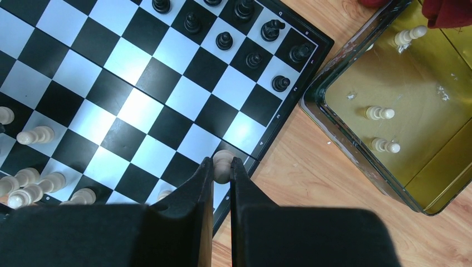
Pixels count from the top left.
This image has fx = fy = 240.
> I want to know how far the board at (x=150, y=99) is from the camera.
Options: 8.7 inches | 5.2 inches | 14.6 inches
8.7 inches
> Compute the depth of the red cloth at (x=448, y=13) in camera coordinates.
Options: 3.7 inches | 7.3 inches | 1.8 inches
7.3 inches
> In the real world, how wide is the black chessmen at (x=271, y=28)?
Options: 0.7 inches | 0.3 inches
0.7 inches
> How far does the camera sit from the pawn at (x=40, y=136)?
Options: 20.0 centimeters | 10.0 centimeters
20.0 centimeters
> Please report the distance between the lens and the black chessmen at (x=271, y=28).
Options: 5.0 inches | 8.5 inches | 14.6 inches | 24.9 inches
8.5 inches
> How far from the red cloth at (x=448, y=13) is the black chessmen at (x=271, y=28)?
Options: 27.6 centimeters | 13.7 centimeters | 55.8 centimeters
13.7 centimeters
